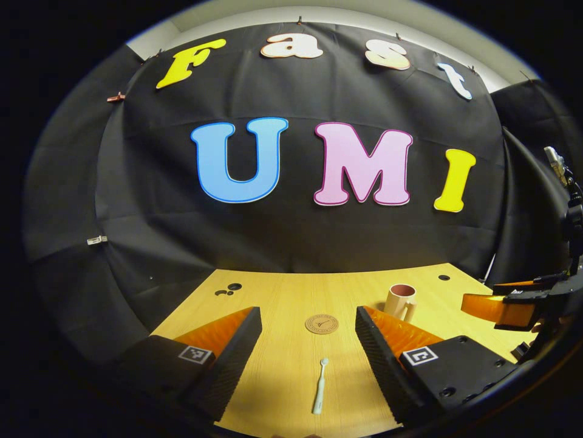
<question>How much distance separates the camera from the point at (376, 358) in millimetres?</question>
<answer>78 millimeters.</answer>
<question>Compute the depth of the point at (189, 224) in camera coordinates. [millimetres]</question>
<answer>670 millimeters.</answer>
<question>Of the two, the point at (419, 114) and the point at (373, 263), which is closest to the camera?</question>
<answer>The point at (419, 114).</answer>
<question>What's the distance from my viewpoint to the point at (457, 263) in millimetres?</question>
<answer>692 millimeters.</answer>
